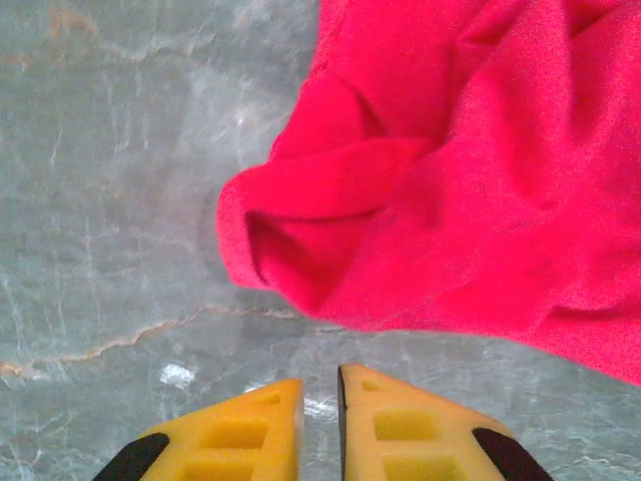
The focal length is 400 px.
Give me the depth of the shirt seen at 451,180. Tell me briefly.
Its depth is about 10.4 centimetres.
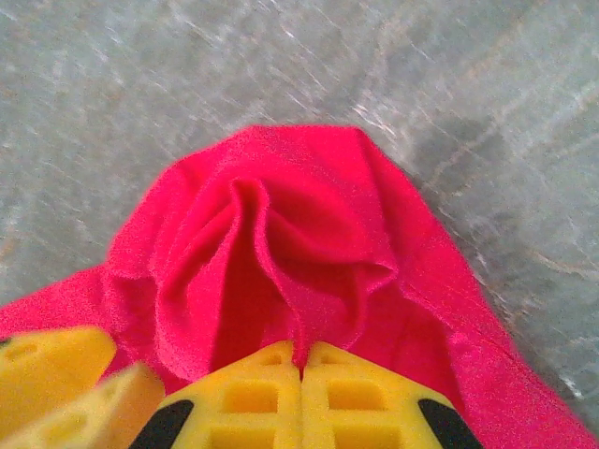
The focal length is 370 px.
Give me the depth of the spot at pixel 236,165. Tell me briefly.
Its depth is about 12.5 centimetres.
